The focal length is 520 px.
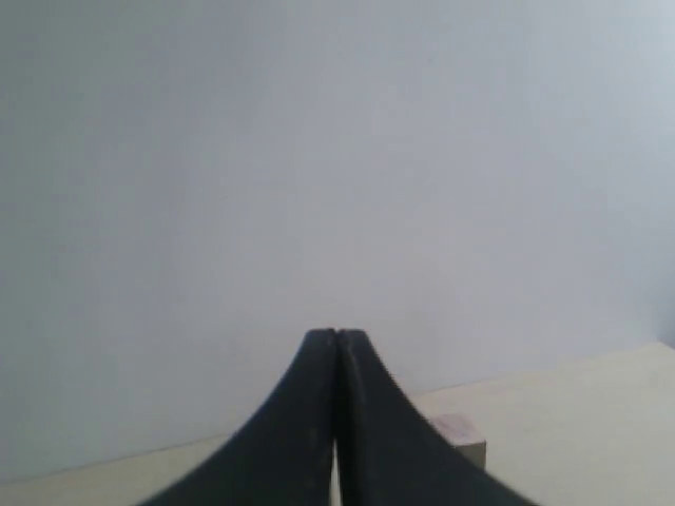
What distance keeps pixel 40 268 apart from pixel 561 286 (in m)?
0.823

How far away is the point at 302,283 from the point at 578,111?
53.3cm

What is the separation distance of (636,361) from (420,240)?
510 mm

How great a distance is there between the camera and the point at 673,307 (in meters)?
1.065

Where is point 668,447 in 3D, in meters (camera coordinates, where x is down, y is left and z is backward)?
(0.305, -0.466, -0.732)

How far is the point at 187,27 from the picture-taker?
615 mm

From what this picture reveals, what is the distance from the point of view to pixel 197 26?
61.8 centimetres

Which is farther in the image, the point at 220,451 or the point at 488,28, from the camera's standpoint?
the point at 488,28

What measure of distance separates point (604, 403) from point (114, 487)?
2.396 feet

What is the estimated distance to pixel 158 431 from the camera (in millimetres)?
722

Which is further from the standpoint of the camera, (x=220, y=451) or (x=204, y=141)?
(x=204, y=141)

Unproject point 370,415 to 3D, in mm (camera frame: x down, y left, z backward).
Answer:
(29, -5, -80)

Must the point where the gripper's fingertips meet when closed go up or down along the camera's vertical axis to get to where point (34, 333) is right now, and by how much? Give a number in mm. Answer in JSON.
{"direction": "down", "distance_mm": 94}

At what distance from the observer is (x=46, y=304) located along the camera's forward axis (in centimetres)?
63.2

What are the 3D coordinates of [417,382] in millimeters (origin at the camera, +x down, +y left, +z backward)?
(256, -137, -872)

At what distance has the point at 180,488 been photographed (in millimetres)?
61

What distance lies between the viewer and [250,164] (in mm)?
682

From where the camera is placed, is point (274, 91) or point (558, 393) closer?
point (274, 91)

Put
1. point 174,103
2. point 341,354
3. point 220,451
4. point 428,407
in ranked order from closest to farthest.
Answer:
point 220,451, point 341,354, point 174,103, point 428,407

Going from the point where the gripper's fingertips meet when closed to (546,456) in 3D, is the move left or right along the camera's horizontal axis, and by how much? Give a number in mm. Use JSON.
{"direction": "right", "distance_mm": 285}

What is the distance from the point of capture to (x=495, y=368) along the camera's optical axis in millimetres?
930

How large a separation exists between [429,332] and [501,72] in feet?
1.390

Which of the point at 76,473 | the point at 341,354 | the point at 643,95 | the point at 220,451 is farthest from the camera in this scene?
the point at 643,95

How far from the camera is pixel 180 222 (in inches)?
26.29

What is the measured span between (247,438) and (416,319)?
31.10 inches

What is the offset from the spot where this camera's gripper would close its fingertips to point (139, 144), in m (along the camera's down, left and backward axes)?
(-0.134, 0.237, -0.508)

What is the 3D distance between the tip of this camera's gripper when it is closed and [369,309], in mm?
692
